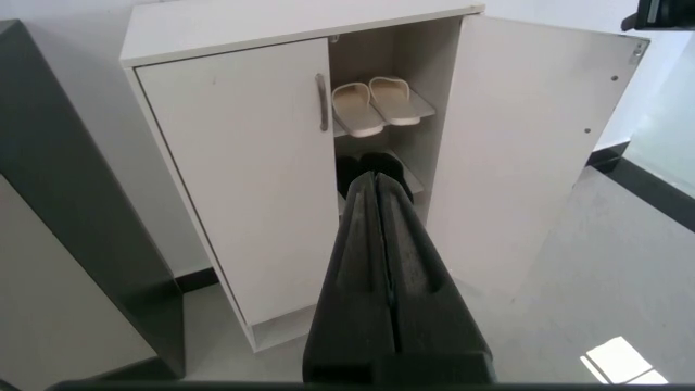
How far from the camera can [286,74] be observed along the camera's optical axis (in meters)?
0.53

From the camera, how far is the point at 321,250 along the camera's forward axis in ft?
2.64

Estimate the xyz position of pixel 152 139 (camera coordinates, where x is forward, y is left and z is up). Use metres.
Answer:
(0.800, 0.450, 0.142)

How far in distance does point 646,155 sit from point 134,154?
2.07 m

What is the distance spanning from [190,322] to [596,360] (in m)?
1.19

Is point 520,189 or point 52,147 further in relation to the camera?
point 520,189

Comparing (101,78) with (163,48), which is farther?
(101,78)

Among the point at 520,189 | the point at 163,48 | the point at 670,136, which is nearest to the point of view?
the point at 163,48

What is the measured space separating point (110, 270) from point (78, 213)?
131mm

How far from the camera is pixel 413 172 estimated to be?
92.4 cm

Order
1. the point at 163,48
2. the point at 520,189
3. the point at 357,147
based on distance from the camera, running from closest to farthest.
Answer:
the point at 163,48 → the point at 520,189 → the point at 357,147

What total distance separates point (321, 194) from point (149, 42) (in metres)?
0.38

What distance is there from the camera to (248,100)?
529mm

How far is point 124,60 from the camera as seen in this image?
0.44m

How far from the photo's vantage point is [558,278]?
1176 millimetres

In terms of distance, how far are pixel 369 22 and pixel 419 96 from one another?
0.30 meters

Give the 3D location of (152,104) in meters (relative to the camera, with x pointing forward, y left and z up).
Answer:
(0.485, 0.273, 0.134)

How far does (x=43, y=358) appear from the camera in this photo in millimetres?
704

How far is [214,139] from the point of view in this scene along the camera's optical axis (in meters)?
0.55

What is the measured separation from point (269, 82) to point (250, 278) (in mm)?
449

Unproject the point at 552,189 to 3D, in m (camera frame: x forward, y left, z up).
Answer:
(0.691, -0.400, 0.023)

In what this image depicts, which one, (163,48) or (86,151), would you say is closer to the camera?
(163,48)

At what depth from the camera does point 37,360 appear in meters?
0.70
